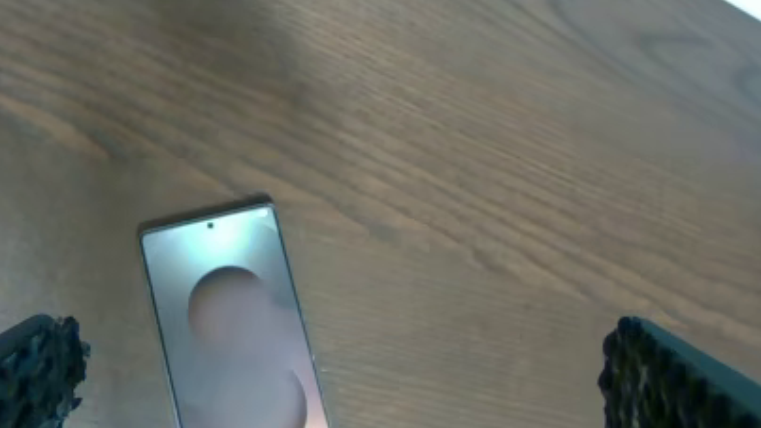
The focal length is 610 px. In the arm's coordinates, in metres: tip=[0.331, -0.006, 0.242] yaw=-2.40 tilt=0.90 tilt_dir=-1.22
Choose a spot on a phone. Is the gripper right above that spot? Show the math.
Phone: at (223, 295)
Where the gripper would land: (126, 356)
Gap right in the image ≈ 0.044 m
Gap up in the image ≈ 0.032 m
Image right, in the arm's axes = (cos(yaw), sin(yaw)) = (cos(-2.40), sin(-2.40)) = (-0.737, -0.675)
Image up, in the arm's axes = (-sin(yaw), cos(yaw)) = (0.675, -0.737)
Move = gap right × image right + gap up × image up = 0.044 × (-0.737, -0.675) + 0.032 × (0.675, -0.737) = (-0.011, -0.053) m
Goal = tip + move = (0.331, -0.006) + (-0.011, -0.053) = (0.320, -0.059) m
Distance to move = √((-0.011)² + (-0.053)²) = 0.054 m
Lined up (within 0.02 m)? 0.054 ≥ 0.02, so no
